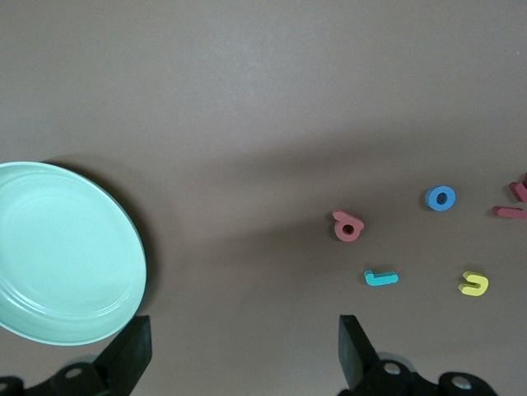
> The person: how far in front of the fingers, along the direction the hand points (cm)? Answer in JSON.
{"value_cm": null}
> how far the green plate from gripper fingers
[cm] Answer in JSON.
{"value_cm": 26}
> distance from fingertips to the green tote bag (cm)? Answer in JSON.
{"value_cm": null}
